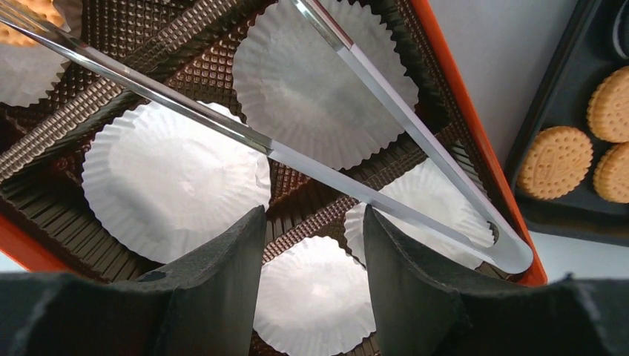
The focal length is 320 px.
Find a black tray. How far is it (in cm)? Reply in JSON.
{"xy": [581, 216], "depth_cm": 22.2}
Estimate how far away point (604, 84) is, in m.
0.190
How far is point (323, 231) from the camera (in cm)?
19.5
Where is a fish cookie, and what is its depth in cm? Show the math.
Position in the image: (558, 159)
Endpoints: (539, 198), (574, 128)
Apparent size = sqrt((574 - 539)^2 + (198 - 128)^2) = 78 px
Actual size: about 4.7 cm
Depth = focal length * actual size / apparent size = 320 * 4.7 / 78 = 19.3 cm
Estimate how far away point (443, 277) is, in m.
0.074
